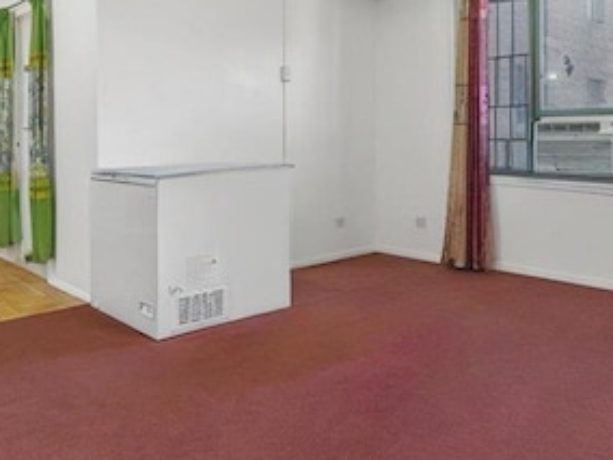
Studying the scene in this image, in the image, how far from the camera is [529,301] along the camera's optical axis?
418 cm

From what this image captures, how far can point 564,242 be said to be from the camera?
4685 mm

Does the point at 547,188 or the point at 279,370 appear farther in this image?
the point at 547,188

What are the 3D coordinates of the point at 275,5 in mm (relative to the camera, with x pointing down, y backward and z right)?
(-1891, -4761, -267)

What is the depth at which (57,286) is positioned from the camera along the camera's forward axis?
14.7 feet

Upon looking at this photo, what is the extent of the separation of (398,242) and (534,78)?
191 centimetres

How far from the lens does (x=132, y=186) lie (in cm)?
344

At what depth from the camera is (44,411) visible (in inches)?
99.9

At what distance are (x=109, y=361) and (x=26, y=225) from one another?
2.33m

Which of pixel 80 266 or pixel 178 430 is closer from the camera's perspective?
pixel 178 430

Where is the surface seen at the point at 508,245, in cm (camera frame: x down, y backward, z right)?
(9, -501, 164)

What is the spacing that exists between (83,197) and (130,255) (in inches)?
33.6

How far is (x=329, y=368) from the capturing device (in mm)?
3019

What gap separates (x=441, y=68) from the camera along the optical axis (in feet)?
16.8

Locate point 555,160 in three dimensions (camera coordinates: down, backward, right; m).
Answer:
(-0.56, -4.68, 1.93)

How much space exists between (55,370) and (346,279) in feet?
7.85

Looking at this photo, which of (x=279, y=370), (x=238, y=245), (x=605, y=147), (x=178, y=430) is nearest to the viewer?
(x=178, y=430)

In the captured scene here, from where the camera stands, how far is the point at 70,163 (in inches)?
165

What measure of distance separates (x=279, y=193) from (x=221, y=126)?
3.17ft

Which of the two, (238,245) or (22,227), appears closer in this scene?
(238,245)

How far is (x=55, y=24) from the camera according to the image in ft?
13.7

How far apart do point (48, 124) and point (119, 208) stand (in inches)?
50.9

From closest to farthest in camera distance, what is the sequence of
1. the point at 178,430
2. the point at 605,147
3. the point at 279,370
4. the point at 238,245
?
the point at 178,430 < the point at 279,370 < the point at 238,245 < the point at 605,147
